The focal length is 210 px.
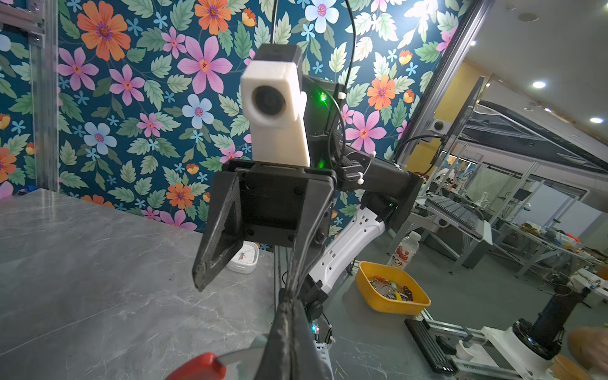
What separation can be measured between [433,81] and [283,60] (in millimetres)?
695

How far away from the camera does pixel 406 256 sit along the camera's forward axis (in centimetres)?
85.7

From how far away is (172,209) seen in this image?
0.726 metres

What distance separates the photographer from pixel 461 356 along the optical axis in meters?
0.639

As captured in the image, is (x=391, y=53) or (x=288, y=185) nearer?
(x=288, y=185)

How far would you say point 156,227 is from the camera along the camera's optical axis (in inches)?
25.14

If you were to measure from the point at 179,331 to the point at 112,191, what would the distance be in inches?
20.14

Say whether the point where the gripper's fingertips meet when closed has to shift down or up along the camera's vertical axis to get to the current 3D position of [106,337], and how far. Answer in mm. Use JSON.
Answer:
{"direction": "down", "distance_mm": 186}

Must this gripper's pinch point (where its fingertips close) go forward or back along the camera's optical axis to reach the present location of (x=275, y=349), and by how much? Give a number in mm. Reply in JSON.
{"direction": "back", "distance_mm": 27}

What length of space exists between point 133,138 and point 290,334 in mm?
758

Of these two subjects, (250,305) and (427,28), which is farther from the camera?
(427,28)

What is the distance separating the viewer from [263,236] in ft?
0.652

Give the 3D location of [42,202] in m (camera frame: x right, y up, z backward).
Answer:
(-0.657, -0.025, -0.558)

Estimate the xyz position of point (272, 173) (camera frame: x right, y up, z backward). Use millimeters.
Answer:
(-16, 15, -179)

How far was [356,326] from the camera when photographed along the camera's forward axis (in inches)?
23.43

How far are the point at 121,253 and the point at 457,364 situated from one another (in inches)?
36.70

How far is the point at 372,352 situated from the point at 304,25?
2.672ft

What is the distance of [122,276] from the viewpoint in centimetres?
47.4

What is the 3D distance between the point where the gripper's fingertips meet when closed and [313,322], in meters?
0.478

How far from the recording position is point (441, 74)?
61.9 centimetres

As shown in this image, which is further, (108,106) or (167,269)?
(108,106)

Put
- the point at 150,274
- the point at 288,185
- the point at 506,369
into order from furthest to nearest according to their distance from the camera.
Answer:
the point at 506,369, the point at 150,274, the point at 288,185

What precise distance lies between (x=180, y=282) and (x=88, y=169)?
466mm

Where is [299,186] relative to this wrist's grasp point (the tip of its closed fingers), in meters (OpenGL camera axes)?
(0.007, 0.056, -0.085)

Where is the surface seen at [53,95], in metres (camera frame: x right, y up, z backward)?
(-0.635, 0.243, -0.566)

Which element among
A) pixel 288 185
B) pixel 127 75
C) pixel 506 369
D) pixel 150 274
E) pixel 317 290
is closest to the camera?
pixel 288 185

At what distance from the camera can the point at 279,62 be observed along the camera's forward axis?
13.8cm
